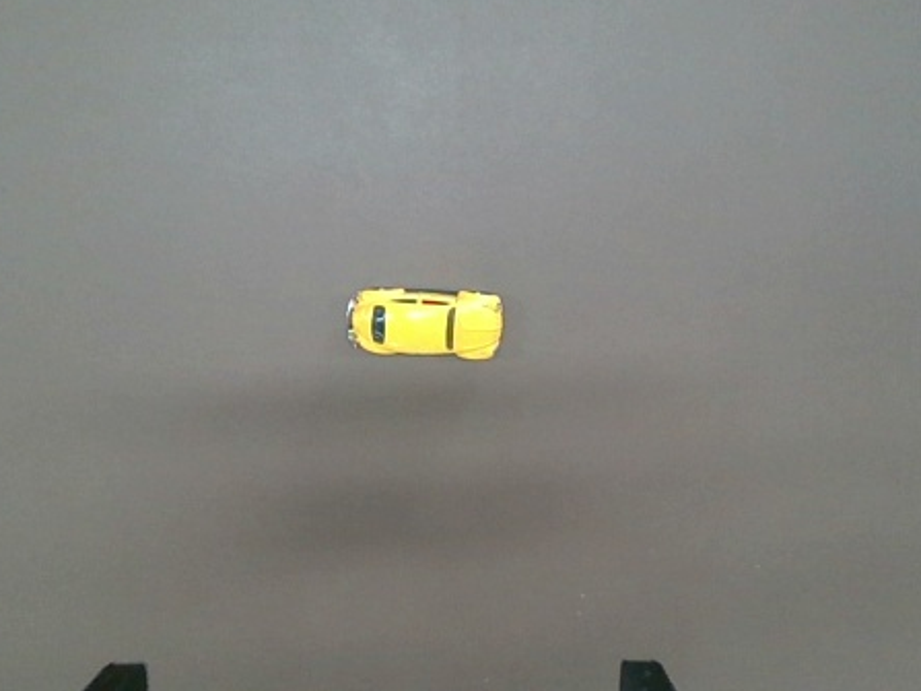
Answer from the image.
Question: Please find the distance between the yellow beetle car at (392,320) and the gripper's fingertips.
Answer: 15.8in

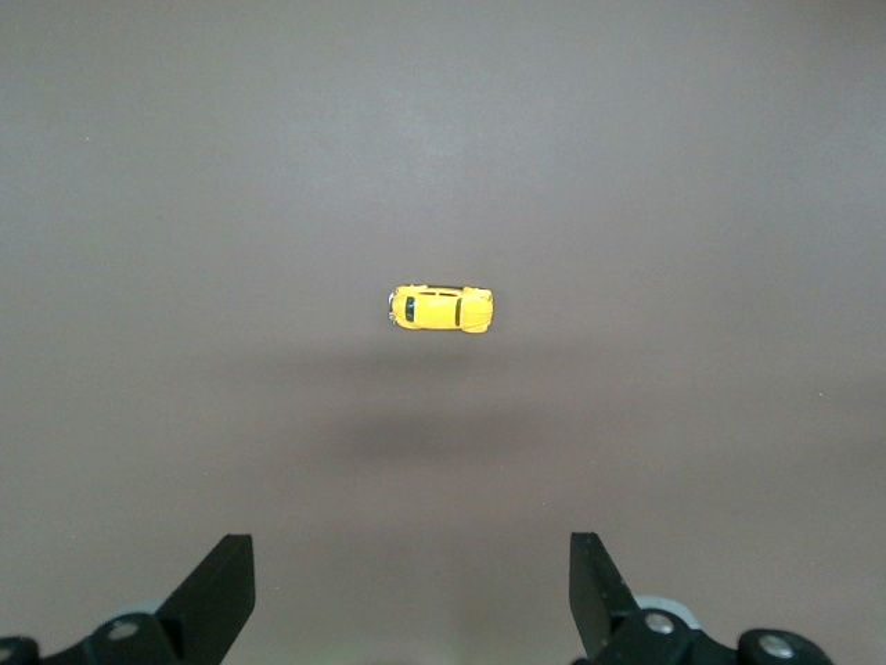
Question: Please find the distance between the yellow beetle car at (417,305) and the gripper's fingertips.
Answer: 15.8in

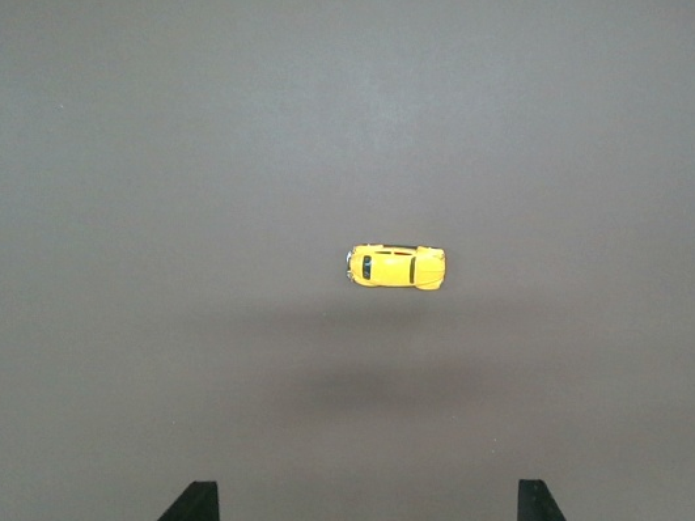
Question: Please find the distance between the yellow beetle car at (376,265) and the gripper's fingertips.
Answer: 15.8in

